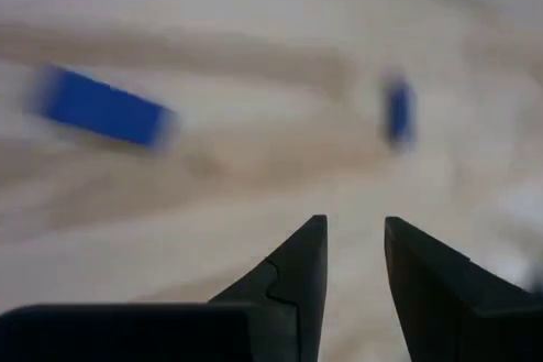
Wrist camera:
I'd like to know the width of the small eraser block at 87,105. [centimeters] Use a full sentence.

In reality, the small eraser block at 87,105 is 2.0 cm wide.

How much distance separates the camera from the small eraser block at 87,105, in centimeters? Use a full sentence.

In this image, the depth of the small eraser block at 87,105 is roughly 14.5 cm.

